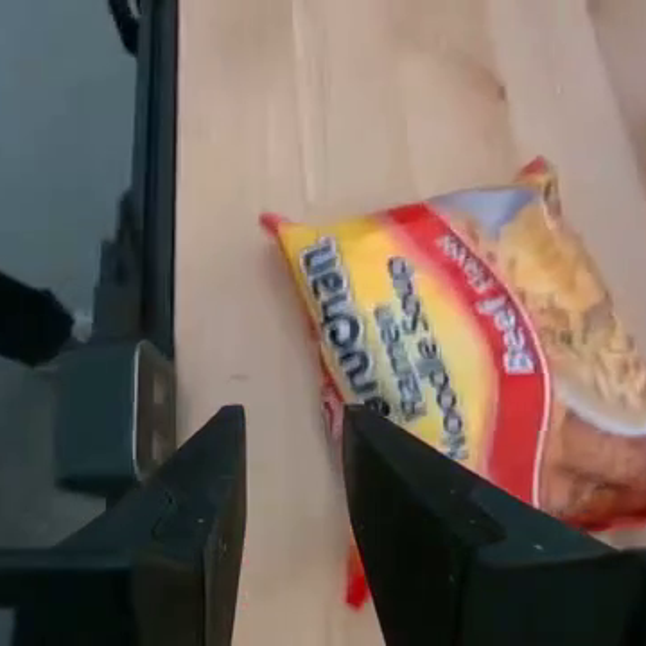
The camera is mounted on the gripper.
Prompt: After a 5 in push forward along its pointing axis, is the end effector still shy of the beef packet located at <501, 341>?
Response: No.

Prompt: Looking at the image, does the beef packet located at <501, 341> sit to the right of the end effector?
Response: Yes.

